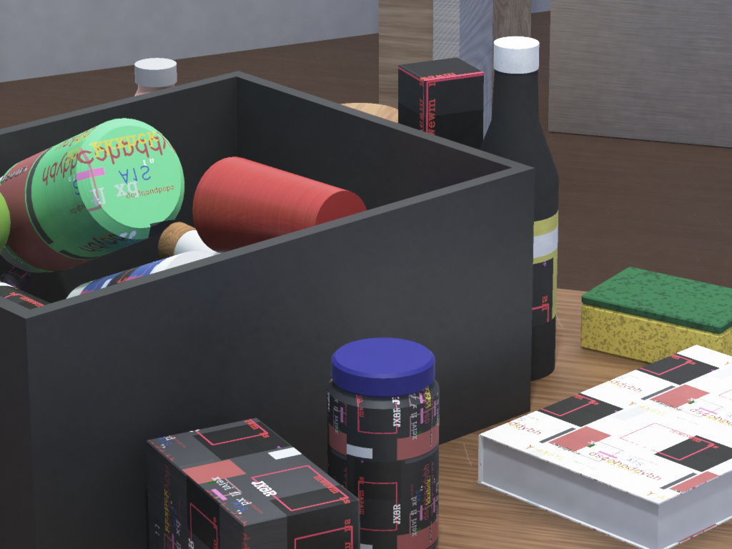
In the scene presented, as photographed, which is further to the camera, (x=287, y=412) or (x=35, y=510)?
(x=287, y=412)

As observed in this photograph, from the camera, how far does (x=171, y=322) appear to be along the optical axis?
1.69 metres

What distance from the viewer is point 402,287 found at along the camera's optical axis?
1.81 meters

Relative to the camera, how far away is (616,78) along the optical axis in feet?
17.47

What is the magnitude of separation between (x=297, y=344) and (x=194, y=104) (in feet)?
1.09

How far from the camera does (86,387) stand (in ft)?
5.45

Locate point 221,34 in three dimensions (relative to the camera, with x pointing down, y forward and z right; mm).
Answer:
(-487, 5895, -294)

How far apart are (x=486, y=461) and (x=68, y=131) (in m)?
0.39

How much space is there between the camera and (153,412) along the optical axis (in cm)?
169.9

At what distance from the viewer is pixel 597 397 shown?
73.28 inches

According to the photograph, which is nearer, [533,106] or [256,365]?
[256,365]

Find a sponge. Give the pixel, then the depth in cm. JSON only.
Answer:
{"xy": [655, 316], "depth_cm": 198.7}

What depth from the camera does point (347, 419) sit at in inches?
65.91

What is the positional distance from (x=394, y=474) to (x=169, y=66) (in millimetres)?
496

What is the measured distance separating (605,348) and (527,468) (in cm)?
25.1

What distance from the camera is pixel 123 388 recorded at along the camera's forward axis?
1.68m

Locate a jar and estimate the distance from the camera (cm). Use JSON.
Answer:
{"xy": [387, 439], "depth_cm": 167.0}

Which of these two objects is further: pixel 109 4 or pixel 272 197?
pixel 109 4

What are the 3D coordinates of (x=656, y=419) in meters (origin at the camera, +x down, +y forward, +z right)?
(0.092, 1.826, 0.183)
